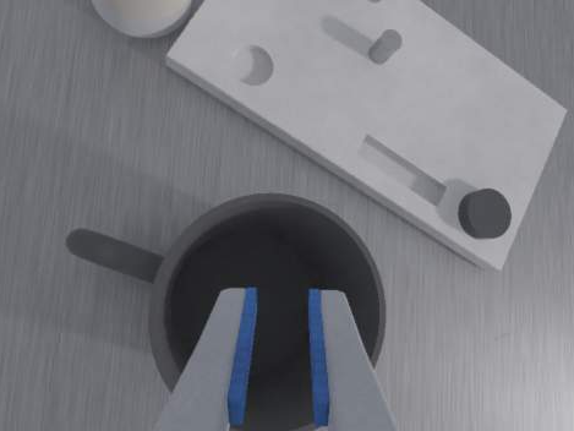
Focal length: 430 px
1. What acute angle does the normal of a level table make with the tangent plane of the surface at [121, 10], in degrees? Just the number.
0
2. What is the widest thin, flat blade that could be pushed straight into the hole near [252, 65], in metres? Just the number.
0.021
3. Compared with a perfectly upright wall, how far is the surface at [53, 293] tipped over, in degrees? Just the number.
90
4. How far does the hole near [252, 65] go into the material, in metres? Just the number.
0.005
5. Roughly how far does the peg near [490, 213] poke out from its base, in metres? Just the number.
0.008
